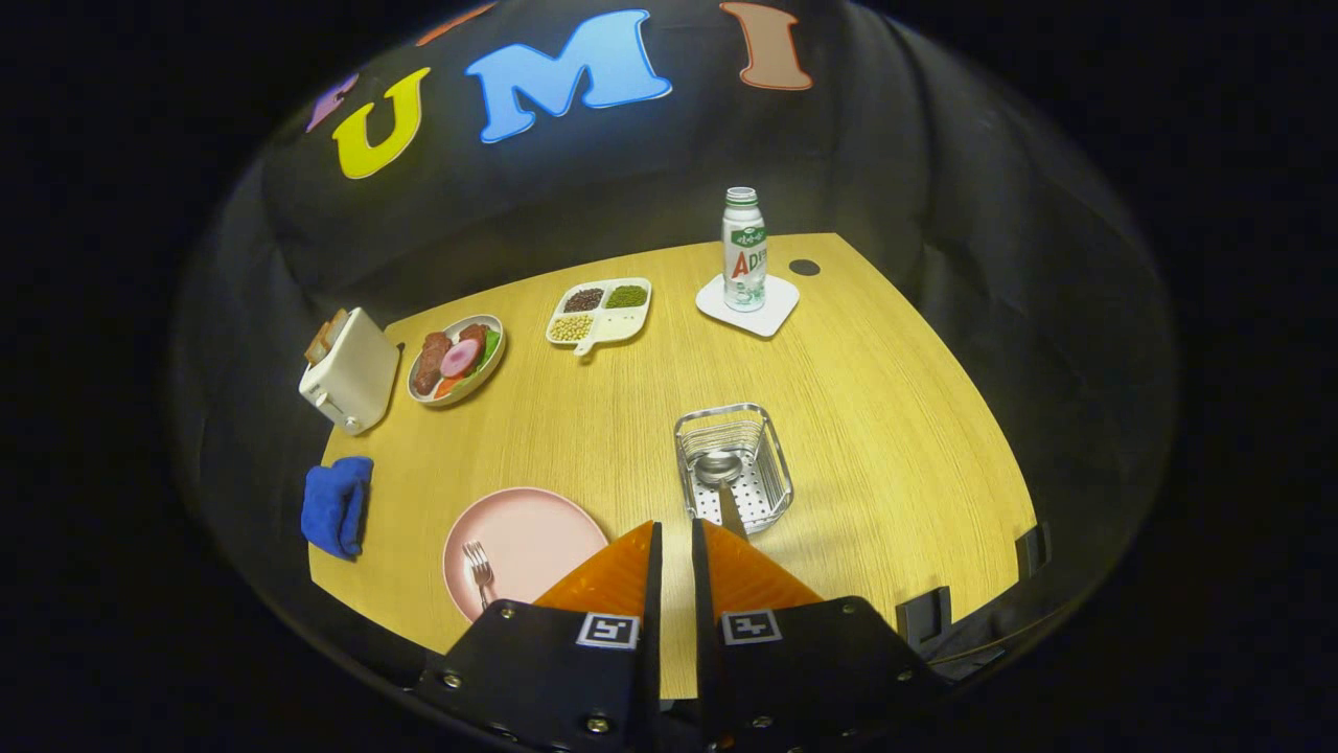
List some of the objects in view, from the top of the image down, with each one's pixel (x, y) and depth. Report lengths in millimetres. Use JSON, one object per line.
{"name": "white green bottle", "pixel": [744, 243], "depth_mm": 383}
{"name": "white divided plate", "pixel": [781, 296], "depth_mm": 476}
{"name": "white divided plate", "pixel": [608, 325], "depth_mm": 482}
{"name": "bowl of food", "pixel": [452, 363], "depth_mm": 460}
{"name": "spoon", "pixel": [718, 469], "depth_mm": 296}
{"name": "metal wire basket", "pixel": [763, 491], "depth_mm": 294}
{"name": "pink plate", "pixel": [531, 538], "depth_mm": 287}
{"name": "silver fork", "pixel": [482, 573], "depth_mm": 260}

